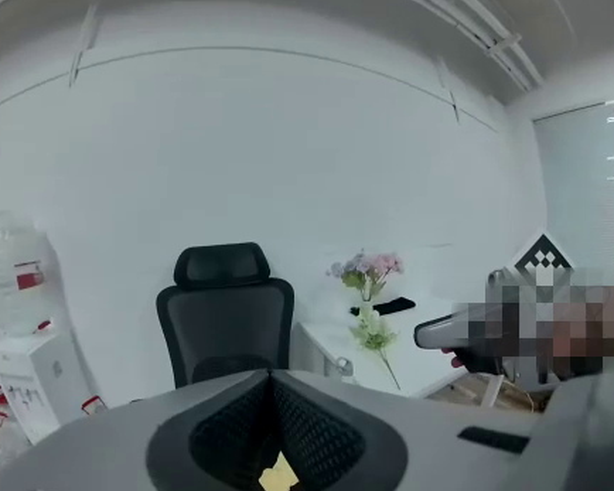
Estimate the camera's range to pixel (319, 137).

1007 mm.

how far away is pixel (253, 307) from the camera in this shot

I'd say 773 mm.

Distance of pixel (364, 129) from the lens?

It's 1106 mm away.

